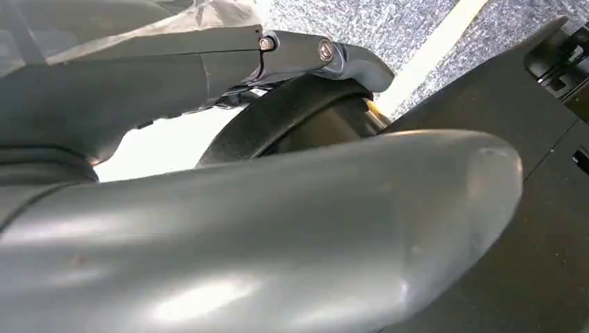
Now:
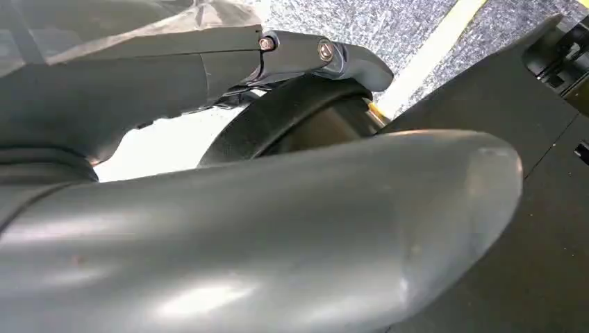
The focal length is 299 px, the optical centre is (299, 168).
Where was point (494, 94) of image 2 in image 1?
[495, 97]
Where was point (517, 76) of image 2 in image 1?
[519, 80]
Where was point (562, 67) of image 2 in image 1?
[564, 70]
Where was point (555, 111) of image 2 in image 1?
[555, 116]
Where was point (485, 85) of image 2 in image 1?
[487, 88]
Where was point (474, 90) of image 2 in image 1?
[475, 93]
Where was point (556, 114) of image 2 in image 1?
[556, 119]
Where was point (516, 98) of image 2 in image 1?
[517, 102]
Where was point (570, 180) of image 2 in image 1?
[567, 186]
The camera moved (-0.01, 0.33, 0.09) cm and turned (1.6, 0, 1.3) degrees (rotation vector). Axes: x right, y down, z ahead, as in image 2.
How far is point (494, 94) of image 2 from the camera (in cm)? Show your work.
Same point in image 1: (495, 97)
Lens distortion: small
Corrected for the turn = (495, 97) rotated by (-1.6, 0, -1.3) degrees = (492, 101)
Parallax in y = 101 − 94 = 7 px, too small to triangulate
Depth ≈ 13.1 cm
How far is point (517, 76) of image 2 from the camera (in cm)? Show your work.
Same point in image 1: (519, 80)
Lens distortion: small
Corrected for the turn = (519, 80) rotated by (-1.6, 0, -1.3) degrees = (515, 84)
Parallax in y = 84 − 76 = 8 px, too small to triangulate
Depth ≈ 13.8 cm
